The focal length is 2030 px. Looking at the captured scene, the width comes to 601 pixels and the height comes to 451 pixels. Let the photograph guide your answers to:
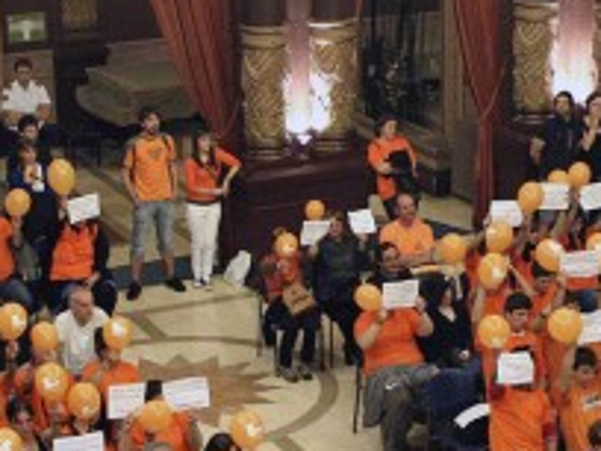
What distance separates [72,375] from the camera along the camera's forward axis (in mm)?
13133

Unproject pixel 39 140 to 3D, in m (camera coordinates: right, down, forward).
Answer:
(-2.35, -0.77, 18.43)

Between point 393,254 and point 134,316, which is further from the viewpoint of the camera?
point 134,316

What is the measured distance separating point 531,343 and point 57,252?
4.68 metres

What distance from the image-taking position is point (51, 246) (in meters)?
16.2

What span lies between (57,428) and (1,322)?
116 cm

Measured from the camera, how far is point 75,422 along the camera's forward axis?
11878 millimetres

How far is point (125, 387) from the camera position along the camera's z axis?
12.0m

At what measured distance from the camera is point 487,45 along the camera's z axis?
62.3 ft

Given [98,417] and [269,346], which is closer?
[98,417]

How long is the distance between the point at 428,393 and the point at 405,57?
10.7m

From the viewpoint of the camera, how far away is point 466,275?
1493 cm

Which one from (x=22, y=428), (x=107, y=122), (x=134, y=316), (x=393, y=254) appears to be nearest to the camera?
(x=22, y=428)

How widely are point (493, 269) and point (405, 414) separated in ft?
3.95

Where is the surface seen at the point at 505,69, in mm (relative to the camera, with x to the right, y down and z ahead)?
(1954, -1490, 19340)

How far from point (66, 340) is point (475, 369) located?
2.78 meters

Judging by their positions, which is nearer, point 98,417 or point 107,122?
point 98,417

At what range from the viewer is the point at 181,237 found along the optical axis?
19.4m

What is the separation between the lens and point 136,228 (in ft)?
57.4

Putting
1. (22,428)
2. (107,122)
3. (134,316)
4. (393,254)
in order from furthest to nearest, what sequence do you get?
(107,122) → (134,316) → (393,254) → (22,428)

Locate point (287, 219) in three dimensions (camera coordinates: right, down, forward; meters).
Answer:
(-0.12, -0.05, 18.53)

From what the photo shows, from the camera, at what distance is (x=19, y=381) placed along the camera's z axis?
1242 centimetres

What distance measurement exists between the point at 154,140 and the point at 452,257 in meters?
3.95
